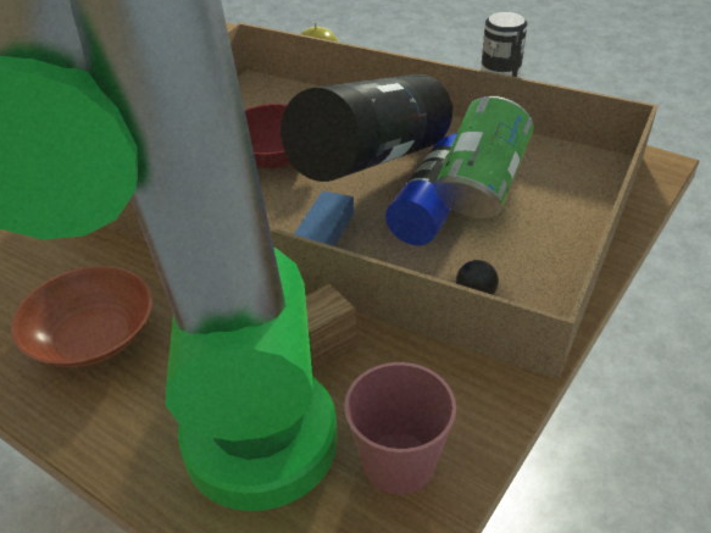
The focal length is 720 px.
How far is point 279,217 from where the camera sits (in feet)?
2.786

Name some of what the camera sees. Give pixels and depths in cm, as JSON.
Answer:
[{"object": "cup", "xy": [399, 421], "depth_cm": 61.0}, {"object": "can", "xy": [484, 157], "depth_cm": 73.2}, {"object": "bowl", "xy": [82, 316], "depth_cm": 73.5}, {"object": "ball", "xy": [478, 276], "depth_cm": 70.7}]

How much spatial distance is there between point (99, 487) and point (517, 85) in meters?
0.684

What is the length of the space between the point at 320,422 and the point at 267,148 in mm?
468

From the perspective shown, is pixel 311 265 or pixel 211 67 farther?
pixel 311 265

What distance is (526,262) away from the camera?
77.8 centimetres

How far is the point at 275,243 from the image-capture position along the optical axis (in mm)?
726

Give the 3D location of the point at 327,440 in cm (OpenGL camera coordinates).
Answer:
(-2.3, -14.1, -57.9)

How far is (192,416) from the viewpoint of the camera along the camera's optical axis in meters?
0.497

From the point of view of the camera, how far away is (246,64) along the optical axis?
112.0 cm

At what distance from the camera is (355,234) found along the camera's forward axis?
822 millimetres

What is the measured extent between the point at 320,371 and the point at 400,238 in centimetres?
20.2

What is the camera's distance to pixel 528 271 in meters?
0.768

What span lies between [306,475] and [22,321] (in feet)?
1.092

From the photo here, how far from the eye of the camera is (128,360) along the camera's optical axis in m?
0.695

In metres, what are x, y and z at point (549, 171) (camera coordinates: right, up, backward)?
(0.241, 0.118, -0.903)

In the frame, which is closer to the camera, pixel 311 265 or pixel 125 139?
pixel 125 139
